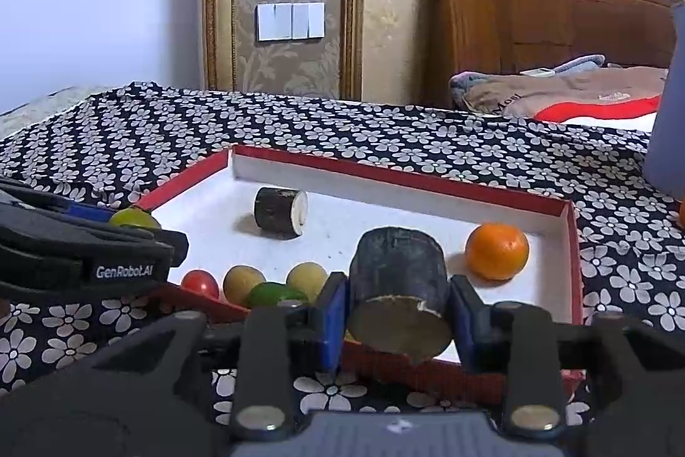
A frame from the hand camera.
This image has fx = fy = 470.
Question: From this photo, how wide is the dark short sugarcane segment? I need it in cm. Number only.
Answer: 2.7

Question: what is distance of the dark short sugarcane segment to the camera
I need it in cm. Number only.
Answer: 12.1

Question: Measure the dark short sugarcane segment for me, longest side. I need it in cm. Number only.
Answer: 3.8

